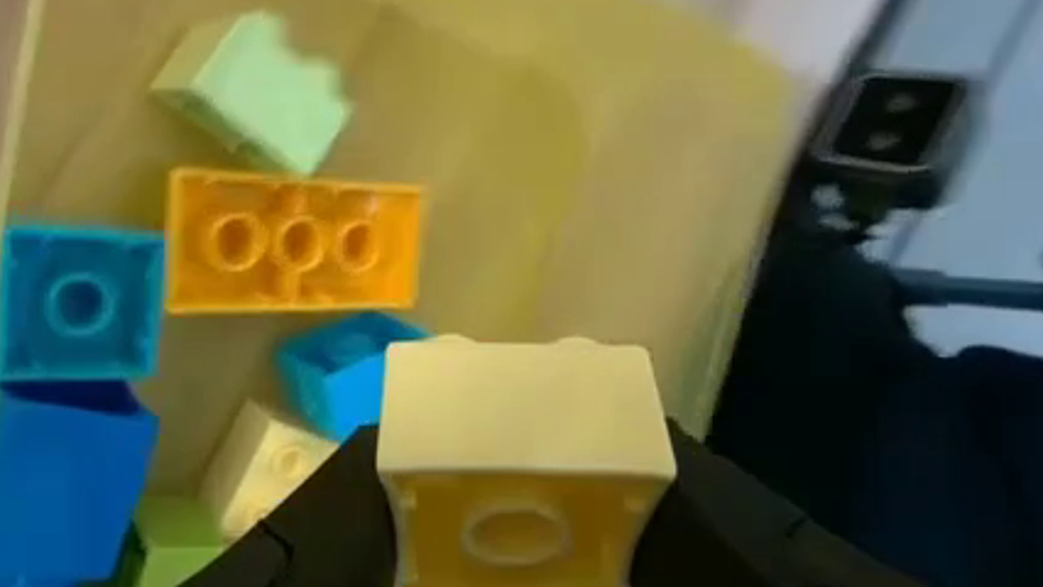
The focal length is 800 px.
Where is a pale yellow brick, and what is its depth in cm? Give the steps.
Location: (515, 502)
Endpoints: (378, 474), (674, 474)
Apparent size = 674 - 378 = 296 px
Physical size ≈ 3.1 cm
Distance = focal length × physical size / apparent size = 800 × 3.1 / 296 = 8.4 cm
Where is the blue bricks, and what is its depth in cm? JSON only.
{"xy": [74, 306], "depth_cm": 16.4}
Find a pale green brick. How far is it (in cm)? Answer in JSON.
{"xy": [255, 89], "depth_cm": 16.3}
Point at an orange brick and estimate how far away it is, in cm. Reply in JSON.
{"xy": [295, 243], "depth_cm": 19.0}
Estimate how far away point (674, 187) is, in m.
0.292
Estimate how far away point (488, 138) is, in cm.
24.1
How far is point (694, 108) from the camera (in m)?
0.287
